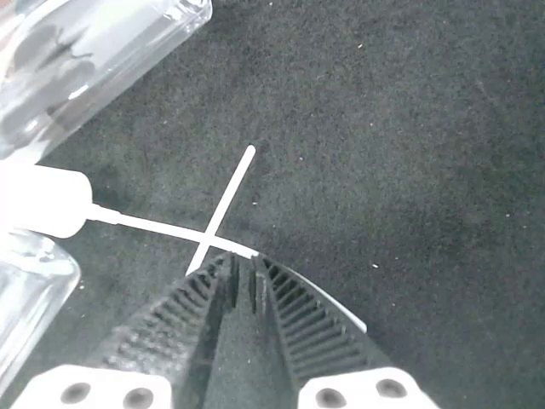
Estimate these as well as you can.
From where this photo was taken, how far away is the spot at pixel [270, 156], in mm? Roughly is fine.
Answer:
Around 145 millimeters.
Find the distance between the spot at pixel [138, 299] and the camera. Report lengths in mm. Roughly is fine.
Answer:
Around 147 millimeters.
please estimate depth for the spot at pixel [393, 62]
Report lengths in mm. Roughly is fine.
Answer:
About 148 millimeters from the camera.
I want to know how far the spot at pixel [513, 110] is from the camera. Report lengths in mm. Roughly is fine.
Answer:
142 millimeters, roughly.
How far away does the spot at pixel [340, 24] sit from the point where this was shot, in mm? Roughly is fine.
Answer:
Its depth is about 151 millimeters.
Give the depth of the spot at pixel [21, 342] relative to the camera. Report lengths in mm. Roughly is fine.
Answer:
Close to 147 millimeters.
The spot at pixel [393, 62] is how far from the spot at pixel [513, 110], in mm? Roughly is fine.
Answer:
Straight line: 47 millimeters.
